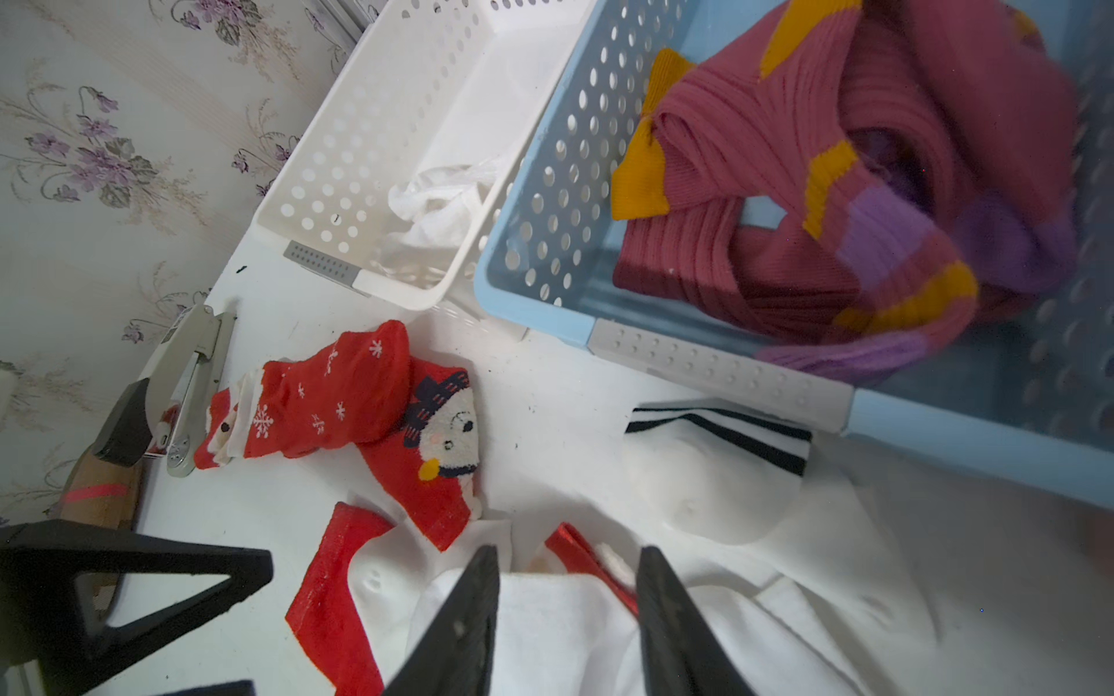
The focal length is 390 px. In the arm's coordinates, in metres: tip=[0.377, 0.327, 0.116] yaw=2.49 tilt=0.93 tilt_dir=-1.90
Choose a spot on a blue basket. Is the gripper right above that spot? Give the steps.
Blue basket: at (1004, 409)
Going straight down, the gripper lands at: (652, 547)
Error right in the image: about 0.141 m
Error up in the image: about 0.048 m
Image right, in the arm's axes = (cos(yaw), sin(yaw)) = (cos(2.49), sin(2.49)) = (-0.795, 0.606)
Image up, in the arm's axes = (-sin(yaw), cos(yaw)) = (-0.606, -0.795)
Move = error right * image right + error up * image up = 0.141 * (-0.795, 0.606) + 0.048 * (-0.606, -0.795) = (-0.141, 0.047) m
Goal = tip + move = (0.377, 0.327) + (-0.141, 0.047) = (0.236, 0.374) m
Length of the move = sqrt((-0.141)^2 + 0.047^2) = 0.149 m
Lined up (within 0.02 m)? 0.149 >= 0.02, so no
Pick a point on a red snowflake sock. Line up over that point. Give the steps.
Red snowflake sock: at (423, 462)
Going straight down, the gripper lands at: (652, 547)
Error right in the image: about -0.113 m
Error up in the image: about 0.038 m
Image right, in the arm's axes = (cos(yaw), sin(yaw)) = (cos(2.49), sin(2.49)) = (-0.795, 0.606)
Image up, in the arm's axes = (-sin(yaw), cos(yaw)) = (-0.606, -0.795)
Move = error right * image right + error up * image up = -0.113 * (-0.795, 0.606) + 0.038 * (-0.606, -0.795) = (0.067, -0.099) m
Goal = tip + move = (0.377, 0.327) + (0.067, -0.099) = (0.444, 0.228) m
Length of the move = sqrt(0.067^2 + (-0.099)^2) = 0.120 m
Lined up already (within 0.02 m)? 0.120 >= 0.02, so no
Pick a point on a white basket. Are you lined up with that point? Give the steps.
White basket: at (438, 95)
Going straight down, the gripper lands at: (652, 547)
Error right in the image: about -0.162 m
Error up in the image: about 0.351 m
Image right, in the arm's axes = (cos(yaw), sin(yaw)) = (cos(2.49), sin(2.49)) = (-0.795, 0.606)
Image up, in the arm's axes = (-sin(yaw), cos(yaw)) = (-0.606, -0.795)
Move = error right * image right + error up * image up = -0.162 * (-0.795, 0.606) + 0.351 * (-0.606, -0.795) = (-0.084, -0.377) m
Goal = tip + move = (0.377, 0.327) + (-0.084, -0.377) = (0.293, -0.050) m
Length of the move = sqrt((-0.084)^2 + (-0.377)^2) = 0.386 m
Lined up (within 0.02 m)? 0.386 >= 0.02, so no
